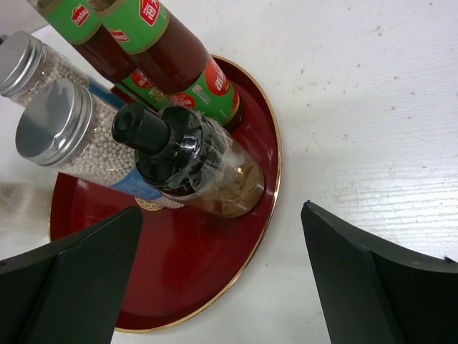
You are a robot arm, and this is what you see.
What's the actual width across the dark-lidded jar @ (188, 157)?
5.8 cm
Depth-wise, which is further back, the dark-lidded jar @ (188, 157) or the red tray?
The red tray
